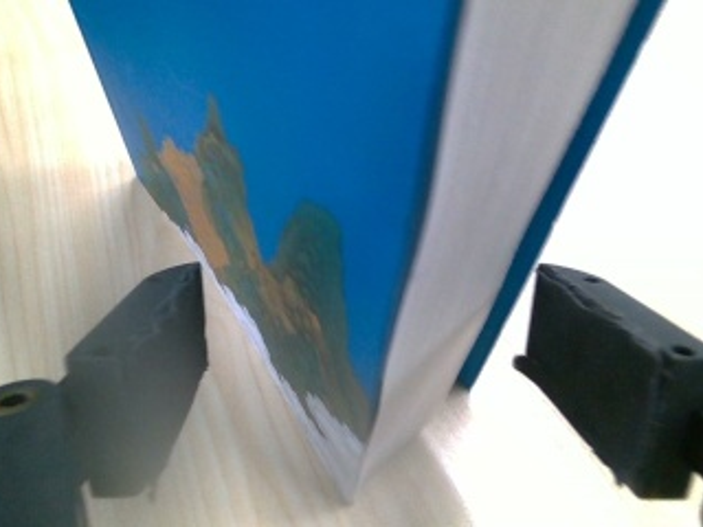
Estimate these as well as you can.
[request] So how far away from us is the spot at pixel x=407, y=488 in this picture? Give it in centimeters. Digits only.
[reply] 13
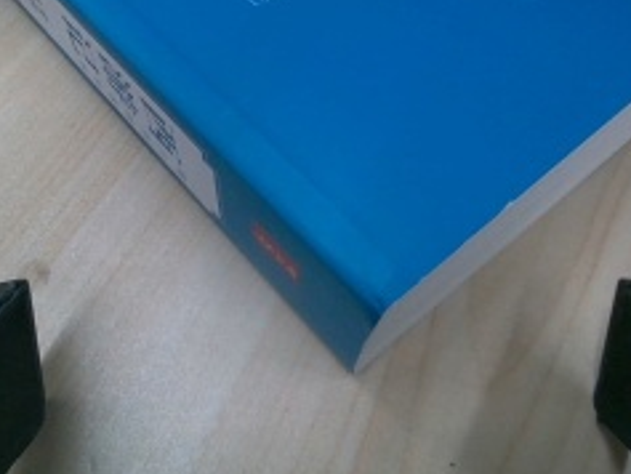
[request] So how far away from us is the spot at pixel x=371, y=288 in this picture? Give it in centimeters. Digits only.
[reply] 8
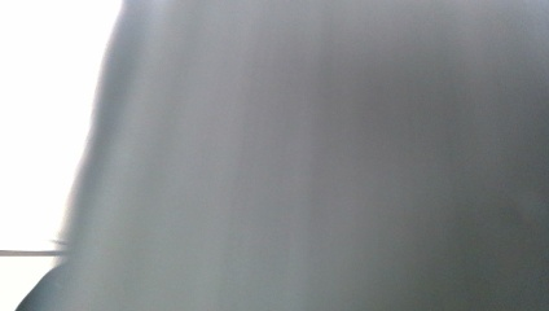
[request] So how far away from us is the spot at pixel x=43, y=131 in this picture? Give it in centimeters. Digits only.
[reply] 27
